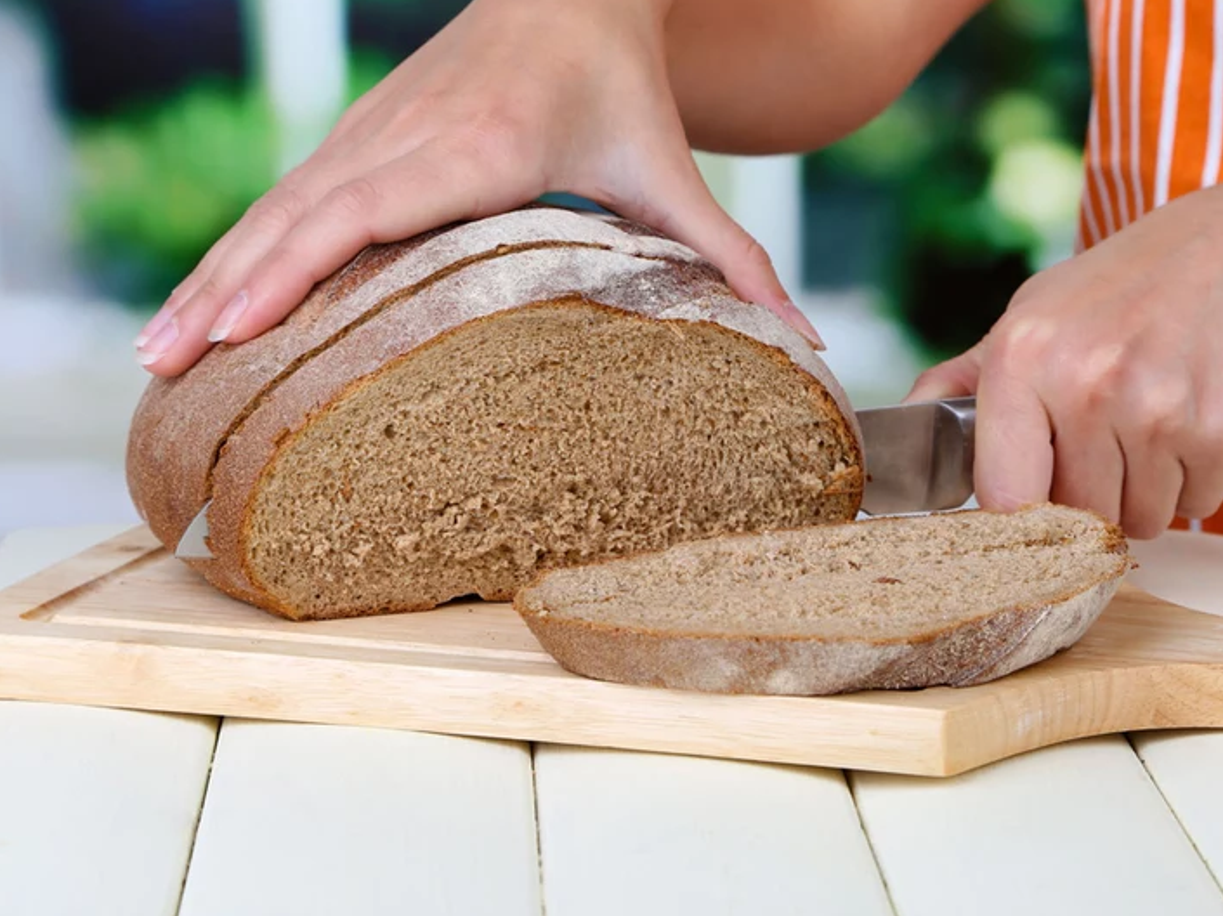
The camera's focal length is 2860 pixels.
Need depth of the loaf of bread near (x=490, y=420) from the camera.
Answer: 28.6 inches.
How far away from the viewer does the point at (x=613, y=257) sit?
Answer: 29.0 inches.
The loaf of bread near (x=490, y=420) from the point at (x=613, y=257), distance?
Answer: 2.1 inches.
